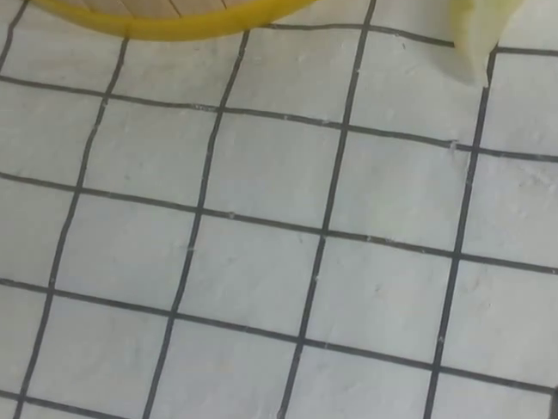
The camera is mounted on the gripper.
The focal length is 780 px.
is the camera less than 40 cm away from the spot at (535, 175) -> yes
Depth reading at the spot at (383, 253)? No need to be exact. -> 27 cm
Estimate depth: the spot at (85, 335). No need to be exact. -> 29 cm
Please tell me the depth of the spot at (43, 348) as seen from the camera. No need to be exact. -> 29 cm
What's the distance between the spot at (535, 175) and the spot at (383, 253)? No need to be exact. -> 6 cm
Report the depth value at the spot at (453, 167). No need to be exact. -> 28 cm
